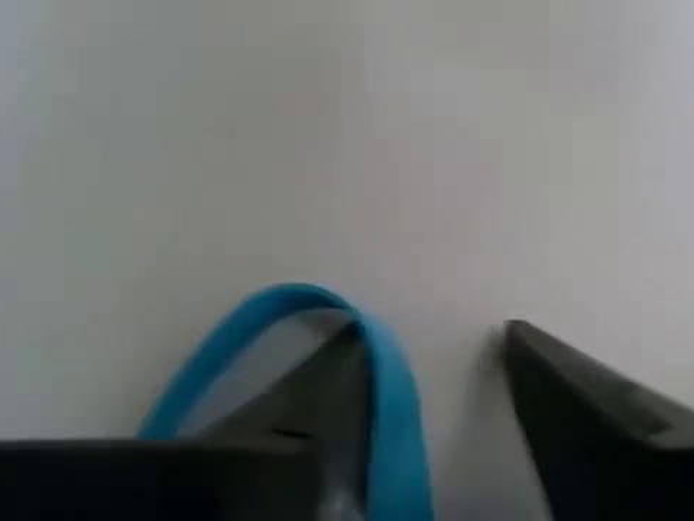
Question: Estimate how far from the lens the surface at (129, 185) is. (Unit: cm)
Answer: 12.6 centimetres

Question: Depth of the surface at (444, 371) from the viewer? (Unit: cm)
Answer: 10.8 centimetres

Question: what is distance of the surface at (171, 61) to the camera
(Unit: cm)
Answer: 13.5 centimetres

Question: Please tell me the depth of the surface at (174, 248) as seen from the camera. (Unit: cm)
Answer: 12.1 centimetres

Question: distance camera the surface at (341, 308)
(Unit: cm)
Answer: 11.2 centimetres

Question: Is the surface at (156, 54) at less than 30 centimetres from the camera? (yes/no)
Answer: Yes

Question: Distance from the surface at (129, 185) to the surface at (444, 371)? (Unit: cm)
Answer: 9.1 centimetres

